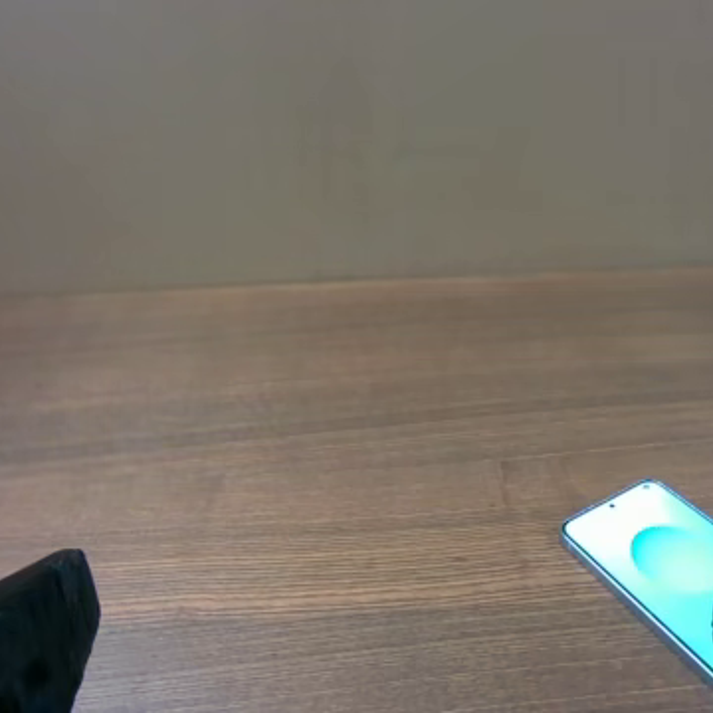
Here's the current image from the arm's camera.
What's the distance between the gripper's fingertips and the phone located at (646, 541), in cm? 25
